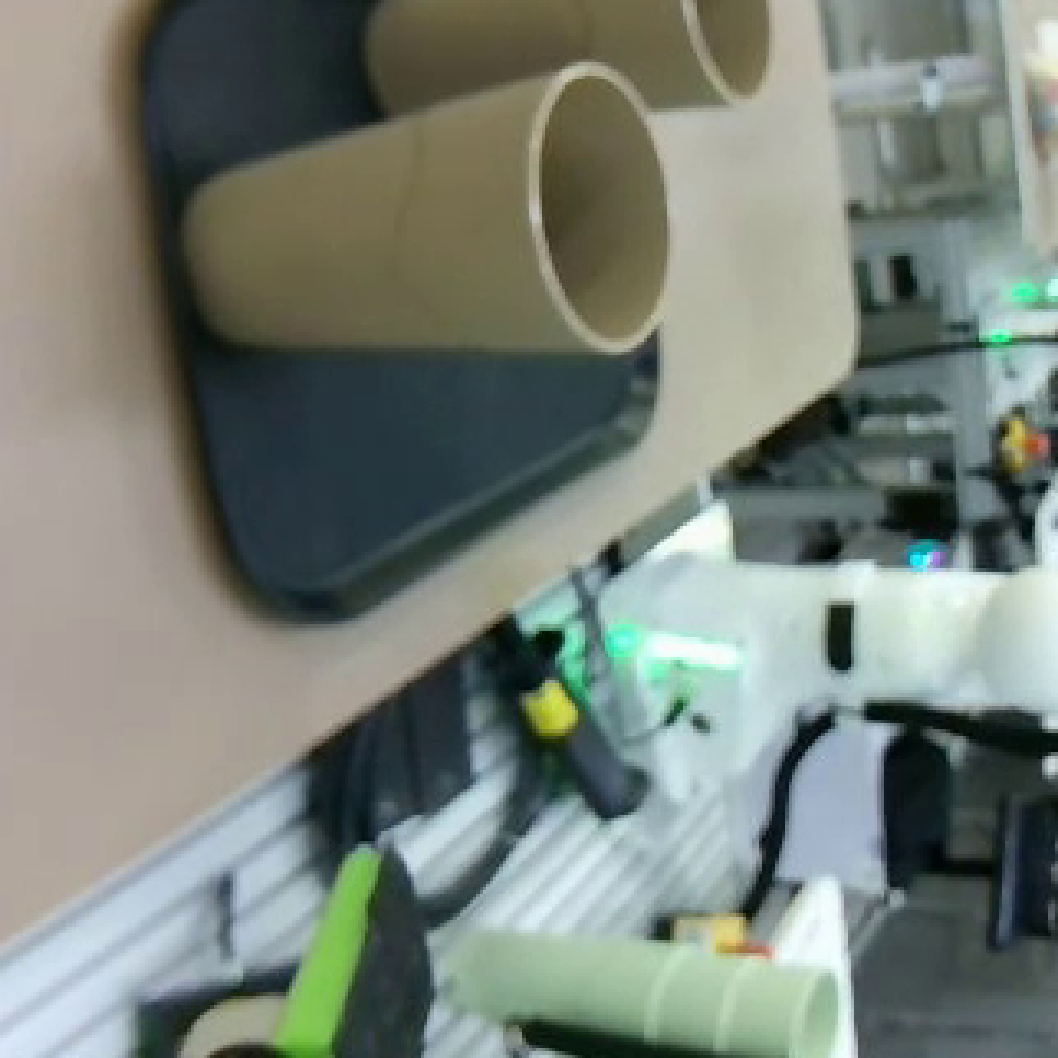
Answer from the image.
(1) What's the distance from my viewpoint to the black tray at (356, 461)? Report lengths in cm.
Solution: About 48 centimetres.
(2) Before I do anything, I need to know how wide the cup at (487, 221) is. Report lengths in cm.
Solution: Probably around 7 centimetres.
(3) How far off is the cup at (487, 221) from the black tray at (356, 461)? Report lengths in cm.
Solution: Just about 19 centimetres.
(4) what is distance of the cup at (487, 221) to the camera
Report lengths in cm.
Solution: 32 centimetres from the camera.
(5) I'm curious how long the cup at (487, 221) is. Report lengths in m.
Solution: Around 0.17 metres, longest side.
